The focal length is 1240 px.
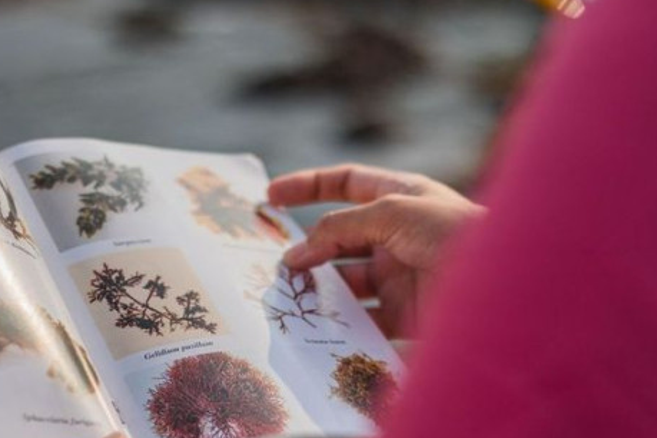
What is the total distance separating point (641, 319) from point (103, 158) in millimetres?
904

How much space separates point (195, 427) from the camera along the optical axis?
101 cm

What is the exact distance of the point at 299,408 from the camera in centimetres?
106

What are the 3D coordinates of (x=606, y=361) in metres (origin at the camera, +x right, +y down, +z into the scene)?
(0.10, 0.05, 0.43)

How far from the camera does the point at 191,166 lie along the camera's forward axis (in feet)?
4.39

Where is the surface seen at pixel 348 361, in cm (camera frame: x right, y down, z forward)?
(2, 13, 114)

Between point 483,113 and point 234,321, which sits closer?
point 234,321

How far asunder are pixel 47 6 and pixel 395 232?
394 cm

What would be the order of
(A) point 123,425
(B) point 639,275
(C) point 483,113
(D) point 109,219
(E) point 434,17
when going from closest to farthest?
(B) point 639,275
(A) point 123,425
(D) point 109,219
(C) point 483,113
(E) point 434,17

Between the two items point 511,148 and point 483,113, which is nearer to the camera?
point 511,148

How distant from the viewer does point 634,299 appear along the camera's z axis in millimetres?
426

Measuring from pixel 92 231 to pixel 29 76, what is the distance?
3125 mm

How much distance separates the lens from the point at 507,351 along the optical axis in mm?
439

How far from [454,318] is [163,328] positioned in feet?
2.22

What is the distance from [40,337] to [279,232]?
0.39 m

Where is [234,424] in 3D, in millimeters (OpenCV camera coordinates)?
(-79, 171, 1026)

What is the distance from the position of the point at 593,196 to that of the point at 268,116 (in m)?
3.45

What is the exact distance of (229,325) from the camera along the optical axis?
1131mm

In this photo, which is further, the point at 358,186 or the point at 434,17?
the point at 434,17

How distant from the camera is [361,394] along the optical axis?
3.60 feet

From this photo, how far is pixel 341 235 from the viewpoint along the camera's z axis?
125 centimetres

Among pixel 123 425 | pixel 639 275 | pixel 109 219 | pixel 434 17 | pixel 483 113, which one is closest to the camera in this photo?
pixel 639 275

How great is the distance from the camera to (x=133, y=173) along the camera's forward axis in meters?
1.28
